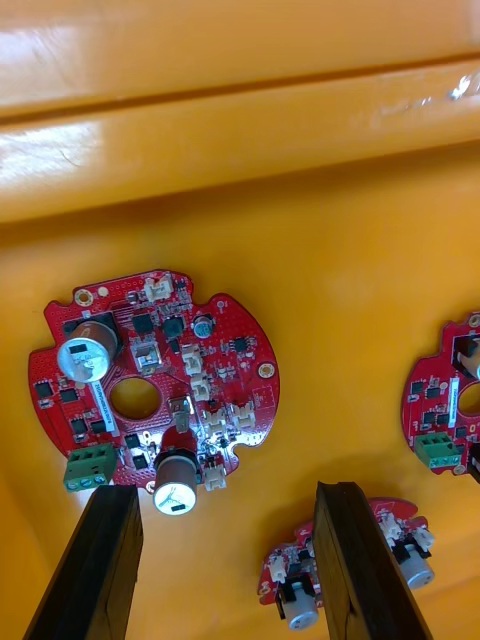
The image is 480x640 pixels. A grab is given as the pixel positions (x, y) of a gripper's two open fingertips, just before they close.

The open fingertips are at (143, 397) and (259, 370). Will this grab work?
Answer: Yes

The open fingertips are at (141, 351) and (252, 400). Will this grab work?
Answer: No

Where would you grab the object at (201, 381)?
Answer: [[158, 378], [237, 361]]

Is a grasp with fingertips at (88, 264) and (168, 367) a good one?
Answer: No

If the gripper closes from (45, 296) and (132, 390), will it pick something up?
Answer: Yes

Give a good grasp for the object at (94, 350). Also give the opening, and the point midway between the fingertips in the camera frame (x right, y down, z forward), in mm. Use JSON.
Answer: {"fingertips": [[39, 317], [145, 371]], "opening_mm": 39, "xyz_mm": [-46, 12, 134]}

